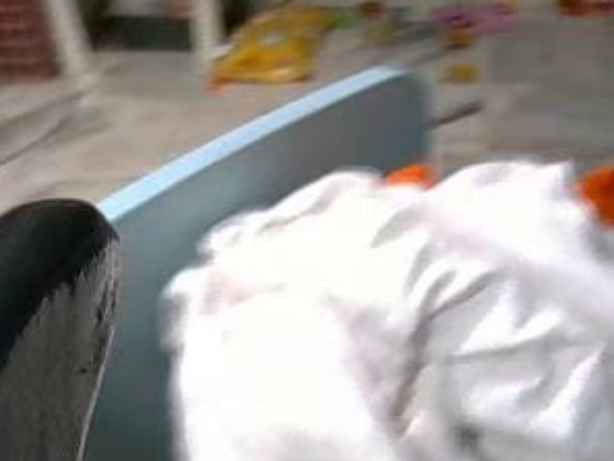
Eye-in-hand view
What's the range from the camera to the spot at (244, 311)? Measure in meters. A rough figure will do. 0.37 m
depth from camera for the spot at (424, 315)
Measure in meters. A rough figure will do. 0.33 m
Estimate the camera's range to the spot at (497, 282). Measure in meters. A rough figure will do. 0.33 m
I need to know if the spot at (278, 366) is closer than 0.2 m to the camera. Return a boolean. False
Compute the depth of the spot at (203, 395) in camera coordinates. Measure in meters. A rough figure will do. 0.37 m
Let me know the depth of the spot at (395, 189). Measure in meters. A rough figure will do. 0.41 m
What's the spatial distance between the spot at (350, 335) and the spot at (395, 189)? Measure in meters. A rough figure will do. 0.10 m
